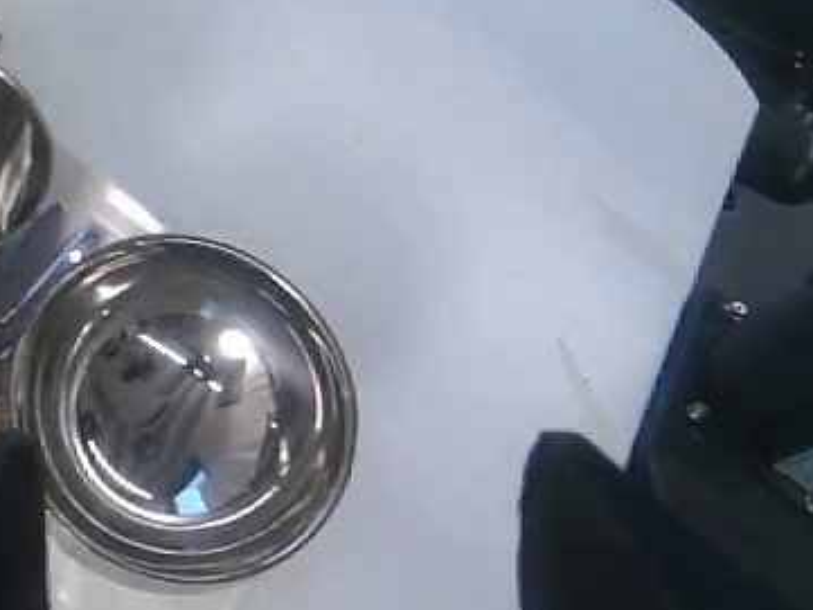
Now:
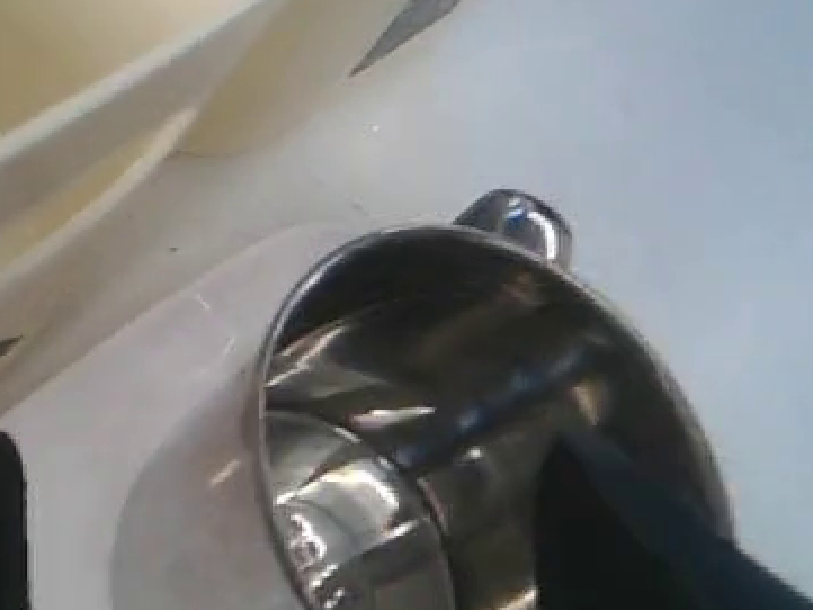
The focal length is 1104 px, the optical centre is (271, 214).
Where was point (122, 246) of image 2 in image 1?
out of view
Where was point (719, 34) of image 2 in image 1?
out of view
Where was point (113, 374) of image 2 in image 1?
out of view
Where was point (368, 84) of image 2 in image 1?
out of view
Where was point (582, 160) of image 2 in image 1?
[134, 6]
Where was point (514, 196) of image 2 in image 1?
out of view
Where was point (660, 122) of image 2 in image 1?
out of view
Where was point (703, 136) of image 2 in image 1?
out of view
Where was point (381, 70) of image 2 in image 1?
out of view
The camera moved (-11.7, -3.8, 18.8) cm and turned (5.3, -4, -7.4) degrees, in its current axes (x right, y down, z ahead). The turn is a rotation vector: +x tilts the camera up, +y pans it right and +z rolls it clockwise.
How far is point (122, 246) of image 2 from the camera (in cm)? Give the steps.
Same point in image 1: out of view, so can't triangulate
Estimated depth ≈ 26.3 cm
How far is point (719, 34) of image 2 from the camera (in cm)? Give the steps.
Same point in image 1: out of view, so can't triangulate
Estimated depth ≈ 43.2 cm
